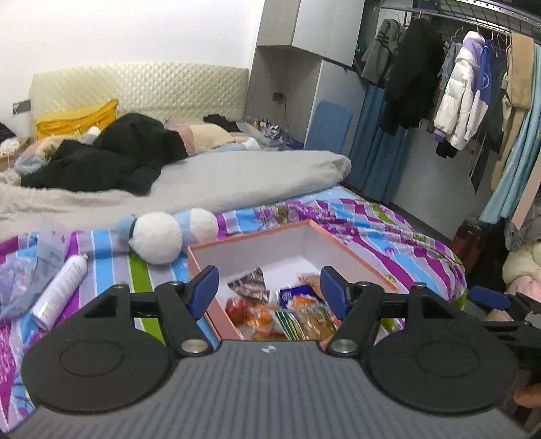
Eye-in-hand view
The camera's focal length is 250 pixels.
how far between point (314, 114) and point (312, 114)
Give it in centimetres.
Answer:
1.9 centimetres
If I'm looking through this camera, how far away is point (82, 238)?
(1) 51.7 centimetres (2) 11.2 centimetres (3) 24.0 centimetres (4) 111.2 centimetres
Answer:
1
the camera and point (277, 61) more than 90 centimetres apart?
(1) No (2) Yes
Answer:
2
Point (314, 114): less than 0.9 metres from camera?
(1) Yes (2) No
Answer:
2
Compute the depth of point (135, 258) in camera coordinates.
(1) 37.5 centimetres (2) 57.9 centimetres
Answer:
2
